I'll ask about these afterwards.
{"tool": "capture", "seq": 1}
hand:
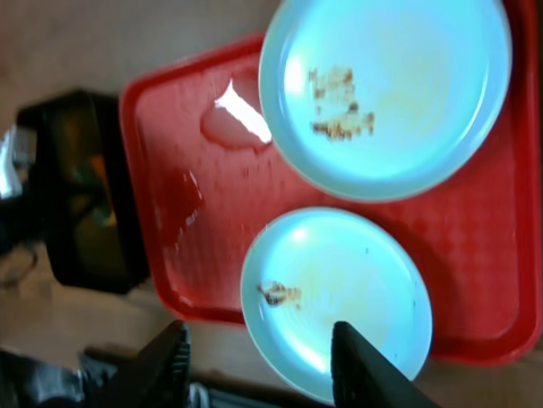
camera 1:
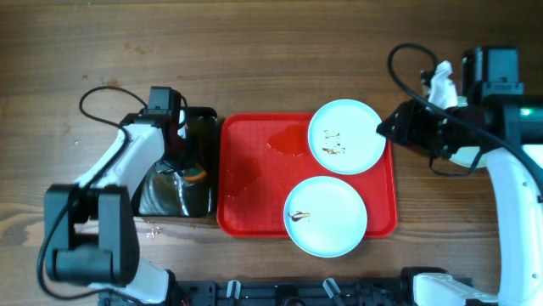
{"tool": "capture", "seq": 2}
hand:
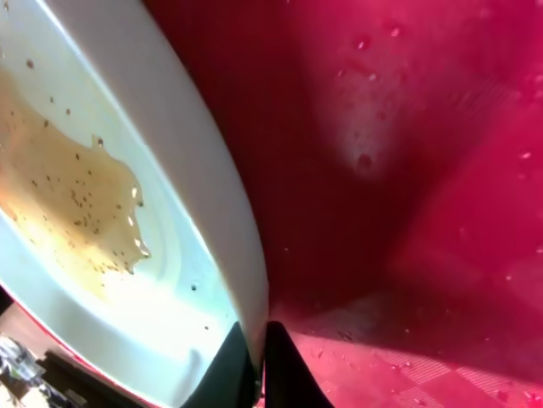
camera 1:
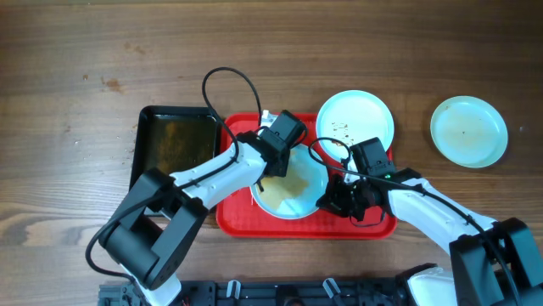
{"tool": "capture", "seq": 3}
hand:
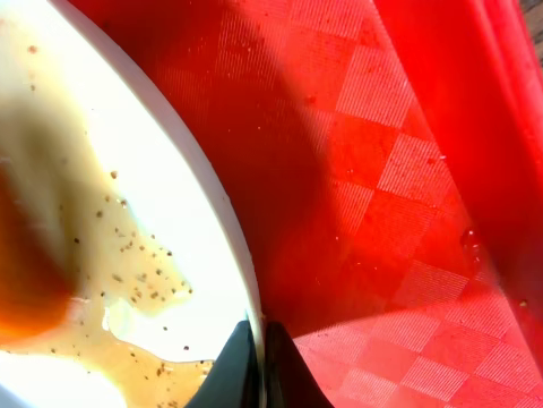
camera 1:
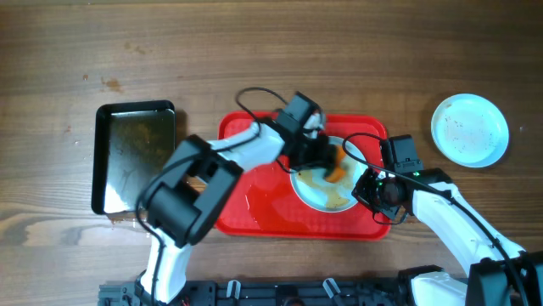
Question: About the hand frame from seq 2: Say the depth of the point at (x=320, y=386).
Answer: 10.7 cm

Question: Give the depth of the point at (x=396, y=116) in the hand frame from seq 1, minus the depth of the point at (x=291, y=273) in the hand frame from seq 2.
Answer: 20.9 cm

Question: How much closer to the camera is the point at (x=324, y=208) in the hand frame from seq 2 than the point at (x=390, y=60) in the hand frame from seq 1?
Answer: 21.5 cm

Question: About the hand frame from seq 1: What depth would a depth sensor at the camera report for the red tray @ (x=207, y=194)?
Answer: 41.6 cm

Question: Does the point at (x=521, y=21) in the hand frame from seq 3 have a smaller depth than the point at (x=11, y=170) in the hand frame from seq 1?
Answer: yes

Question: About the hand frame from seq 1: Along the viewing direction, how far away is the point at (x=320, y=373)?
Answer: 37.2 cm

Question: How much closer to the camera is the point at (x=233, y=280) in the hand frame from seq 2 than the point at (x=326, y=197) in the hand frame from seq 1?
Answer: 27.8 cm

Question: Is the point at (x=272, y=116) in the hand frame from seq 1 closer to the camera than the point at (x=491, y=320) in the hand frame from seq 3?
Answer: no

